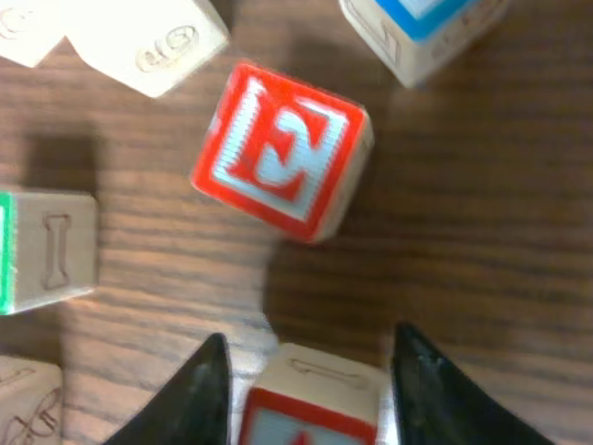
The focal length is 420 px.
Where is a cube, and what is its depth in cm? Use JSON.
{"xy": [316, 392], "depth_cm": 8.9}
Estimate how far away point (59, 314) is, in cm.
13.1
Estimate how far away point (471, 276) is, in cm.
10.6
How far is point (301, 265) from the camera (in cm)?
11.6
